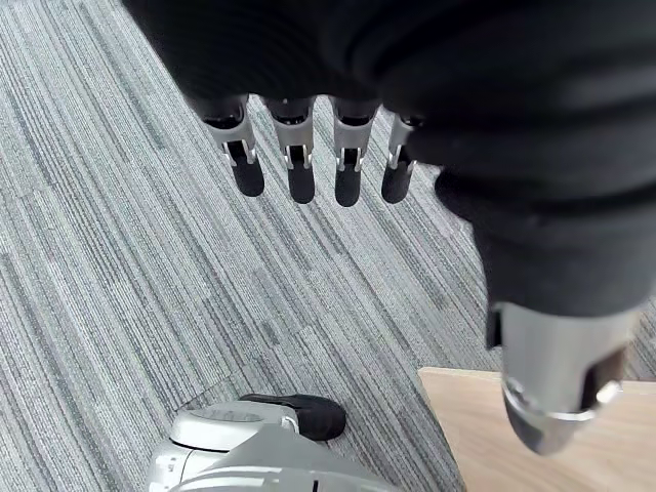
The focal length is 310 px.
Straight-line distance, point (339, 209) to the carpet located at (123, 286)?
(a) 3 inches
(b) 5 inches
(c) 10 inches
(d) 17 inches

d

Straight-line distance, point (568, 447) to point (99, 434)?
(a) 51 inches
(b) 24 inches
(c) 35 inches

b

Straight-line distance, point (153, 120) to point (126, 233)?
(a) 21 inches
(b) 5 inches
(c) 10 inches

c

Straight-line distance, point (15, 297) to point (192, 202)?
(a) 32 inches
(b) 8 inches
(c) 12 inches
(d) 20 inches

c

